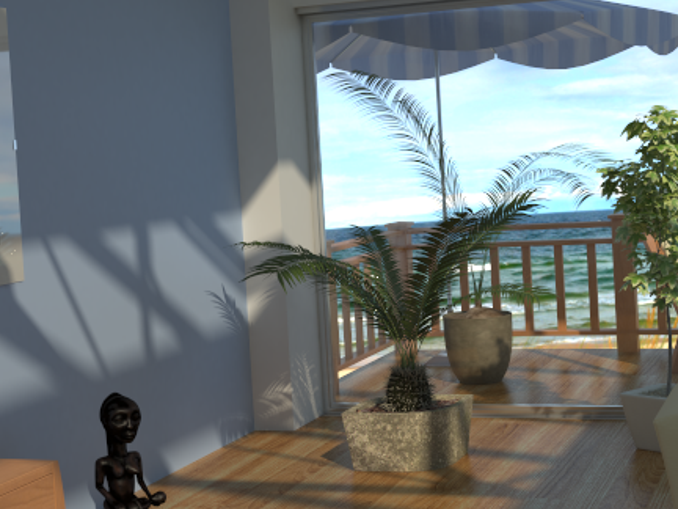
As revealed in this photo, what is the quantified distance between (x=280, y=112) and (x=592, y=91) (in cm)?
145

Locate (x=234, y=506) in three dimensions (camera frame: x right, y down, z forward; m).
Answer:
(-0.39, 0.94, 5.21)

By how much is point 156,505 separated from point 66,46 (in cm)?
170

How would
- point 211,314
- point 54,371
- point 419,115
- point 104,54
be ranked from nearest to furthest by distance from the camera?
1. point 54,371
2. point 104,54
3. point 211,314
4. point 419,115

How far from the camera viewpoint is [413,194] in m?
6.69

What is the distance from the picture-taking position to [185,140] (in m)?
6.02

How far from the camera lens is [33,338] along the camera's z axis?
4.87 m

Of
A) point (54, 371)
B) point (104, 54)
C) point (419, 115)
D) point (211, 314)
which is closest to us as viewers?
point (54, 371)

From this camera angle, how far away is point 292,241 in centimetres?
661

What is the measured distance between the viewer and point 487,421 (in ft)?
21.4

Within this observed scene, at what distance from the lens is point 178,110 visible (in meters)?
5.96

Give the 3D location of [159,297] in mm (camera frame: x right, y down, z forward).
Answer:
(-742, 177, 5751)

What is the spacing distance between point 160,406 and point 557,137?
221cm

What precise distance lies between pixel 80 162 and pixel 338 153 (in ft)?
6.19

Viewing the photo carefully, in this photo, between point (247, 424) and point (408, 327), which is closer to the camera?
point (408, 327)

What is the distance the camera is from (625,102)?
6.31 m

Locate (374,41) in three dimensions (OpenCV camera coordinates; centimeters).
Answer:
(17, -103, 669)

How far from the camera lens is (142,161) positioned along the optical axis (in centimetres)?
564

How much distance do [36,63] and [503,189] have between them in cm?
248

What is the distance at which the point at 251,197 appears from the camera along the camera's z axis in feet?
21.4

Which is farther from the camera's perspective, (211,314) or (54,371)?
(211,314)

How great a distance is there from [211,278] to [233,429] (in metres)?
0.72

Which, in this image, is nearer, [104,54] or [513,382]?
[104,54]
